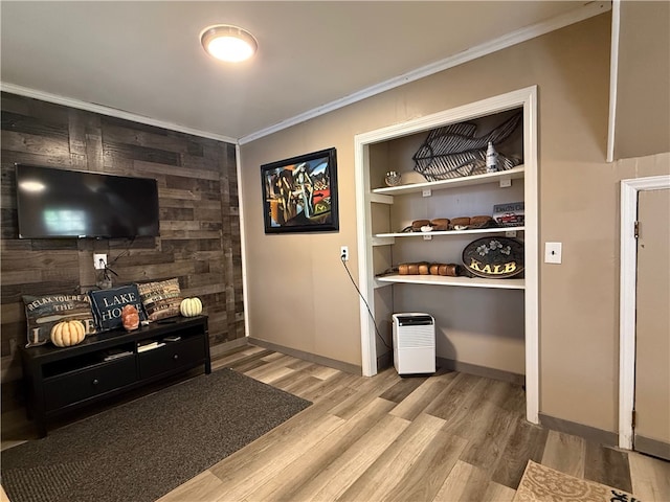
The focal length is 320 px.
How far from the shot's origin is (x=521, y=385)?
2598 millimetres

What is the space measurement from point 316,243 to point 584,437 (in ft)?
8.22

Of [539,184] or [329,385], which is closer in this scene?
[539,184]

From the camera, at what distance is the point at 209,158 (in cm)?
371

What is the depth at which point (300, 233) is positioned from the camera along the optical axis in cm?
343

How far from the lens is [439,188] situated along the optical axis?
293 centimetres

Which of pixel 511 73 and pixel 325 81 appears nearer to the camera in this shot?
pixel 511 73

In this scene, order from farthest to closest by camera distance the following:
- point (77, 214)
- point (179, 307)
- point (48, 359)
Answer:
point (179, 307), point (77, 214), point (48, 359)

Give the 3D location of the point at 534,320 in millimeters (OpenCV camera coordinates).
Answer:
(1306, 456, 2084)

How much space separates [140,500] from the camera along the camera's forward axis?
5.39ft

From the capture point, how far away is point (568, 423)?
2.01 metres

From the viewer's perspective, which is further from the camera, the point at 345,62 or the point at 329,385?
the point at 329,385

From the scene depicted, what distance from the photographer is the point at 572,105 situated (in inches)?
75.3

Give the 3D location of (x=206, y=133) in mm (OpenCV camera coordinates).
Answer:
(-1469, -1349, 3646)

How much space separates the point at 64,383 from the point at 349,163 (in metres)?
2.78

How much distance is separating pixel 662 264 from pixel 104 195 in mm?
3986

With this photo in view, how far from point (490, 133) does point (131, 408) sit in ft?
12.1

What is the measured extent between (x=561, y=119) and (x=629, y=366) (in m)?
1.50

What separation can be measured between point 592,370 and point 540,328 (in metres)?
0.34

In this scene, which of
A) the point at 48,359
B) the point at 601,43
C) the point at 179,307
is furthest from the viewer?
the point at 179,307

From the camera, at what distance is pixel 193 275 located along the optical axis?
140 inches

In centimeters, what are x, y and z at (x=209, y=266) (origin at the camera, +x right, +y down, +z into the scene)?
(-146, 18, 371)

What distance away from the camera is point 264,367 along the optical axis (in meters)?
3.31
